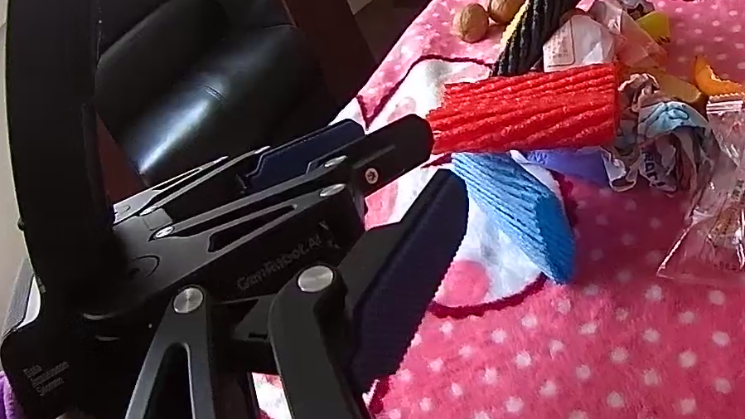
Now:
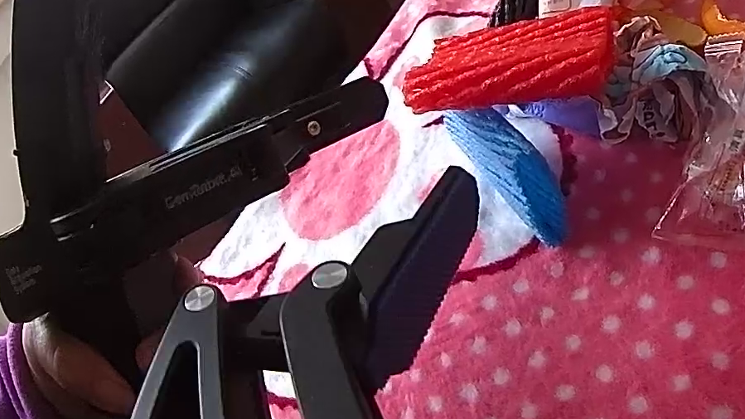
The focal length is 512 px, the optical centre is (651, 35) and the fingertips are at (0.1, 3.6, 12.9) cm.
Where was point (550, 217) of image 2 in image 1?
[559, 258]
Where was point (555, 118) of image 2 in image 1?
[556, 165]
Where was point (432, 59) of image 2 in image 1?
[446, 103]
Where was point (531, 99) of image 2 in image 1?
[542, 147]
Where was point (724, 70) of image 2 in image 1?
[725, 128]
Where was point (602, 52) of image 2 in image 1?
[614, 107]
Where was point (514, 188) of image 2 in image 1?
[530, 228]
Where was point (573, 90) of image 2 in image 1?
[588, 140]
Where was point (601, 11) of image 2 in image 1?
[608, 68]
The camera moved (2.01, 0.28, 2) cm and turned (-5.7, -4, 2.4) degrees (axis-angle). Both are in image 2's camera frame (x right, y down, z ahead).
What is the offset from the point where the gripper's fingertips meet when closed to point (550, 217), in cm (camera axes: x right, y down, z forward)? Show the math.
Same point in image 1: (559, 258)
Lens distortion: large, but it has little effect on this depth
With the camera's turn undone = (559, 258) rotated by (5.7, 4, -2.4) degrees = (606, 201)
Disparity in x = 606 - 550 = 56 px
Pixels from centre = 606 - 651 = -45 px
Depth = (focal length * move right - pixels from centre * move ahead) / disparity = (512 * 2.01 - (-45) * 2) / 56 = (1029.12 - (-90)) / 56 = 1119.12 / 56 = 20.0 cm
Right of the camera: about -4.2 cm
Down from the camera: about 7.6 cm
Offset = (right, down, depth) - fingertips = (-4.2, 7.6, 20.0) - (0.1, 3.6, 12.9) = (-4.3, 4.0, 7.1) cm
Is that point where the fingertips would close? no
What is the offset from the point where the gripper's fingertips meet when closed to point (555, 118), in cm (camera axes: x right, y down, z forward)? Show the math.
Same point in image 1: (556, 165)
Lens distortion: small
With the camera's turn undone = (556, 165) rotated by (5.7, 4, -2.4) degrees = (598, 114)
Disparity in x = 598 - 555 = 43 px
Pixels from centre = 598 - 651 = -53 px
Depth = (focal length * move right - pixels from centre * move ahead) / disparity = (512 * 2.01 - (-53) * 2) / 43 = (1029.12 - (-106)) / 43 = 1135.12 / 43 = 26.4 cm
Right of the camera: about -5.1 cm
Down from the camera: about 4.4 cm
Offset = (right, down, depth) - fingertips = (-5.1, 4.4, 26.4) - (0.1, 3.6, 12.9) = (-5.2, 0.8, 13.5) cm
Is that point where the fingertips would close? no
